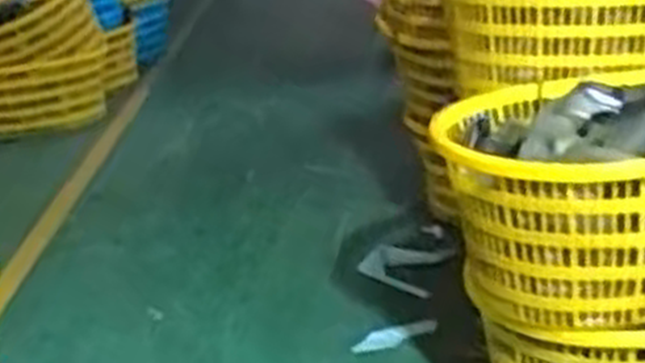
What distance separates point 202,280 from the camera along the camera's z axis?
2.512 meters

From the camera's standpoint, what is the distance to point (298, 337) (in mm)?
2167

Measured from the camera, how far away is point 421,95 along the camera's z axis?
2460 millimetres

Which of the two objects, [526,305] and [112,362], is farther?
[112,362]

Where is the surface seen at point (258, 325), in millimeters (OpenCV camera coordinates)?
(-141, 316, 2244)

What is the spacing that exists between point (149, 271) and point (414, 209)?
686mm

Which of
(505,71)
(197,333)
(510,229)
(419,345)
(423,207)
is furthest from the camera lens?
(423,207)

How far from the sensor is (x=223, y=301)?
236.0 centimetres

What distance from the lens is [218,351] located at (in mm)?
2158

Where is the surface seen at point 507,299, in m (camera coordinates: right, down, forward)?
(0.282, 0.179, 1.539)

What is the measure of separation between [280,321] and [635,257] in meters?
1.006

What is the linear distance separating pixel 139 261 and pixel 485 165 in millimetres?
1338

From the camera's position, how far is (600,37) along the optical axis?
1.761 meters

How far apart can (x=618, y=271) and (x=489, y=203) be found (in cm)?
20.7

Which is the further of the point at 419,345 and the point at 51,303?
the point at 51,303

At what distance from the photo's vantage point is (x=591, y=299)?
1463 millimetres

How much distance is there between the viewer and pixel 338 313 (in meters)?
2.217

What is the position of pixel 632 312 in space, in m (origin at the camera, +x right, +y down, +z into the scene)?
(0.454, 0.191, 1.472)

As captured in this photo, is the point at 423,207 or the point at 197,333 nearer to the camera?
the point at 197,333

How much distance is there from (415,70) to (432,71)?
0.176 feet

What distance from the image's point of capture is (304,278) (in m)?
2.436

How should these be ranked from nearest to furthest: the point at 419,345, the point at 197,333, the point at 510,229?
the point at 510,229 → the point at 419,345 → the point at 197,333

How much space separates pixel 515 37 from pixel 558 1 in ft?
0.331
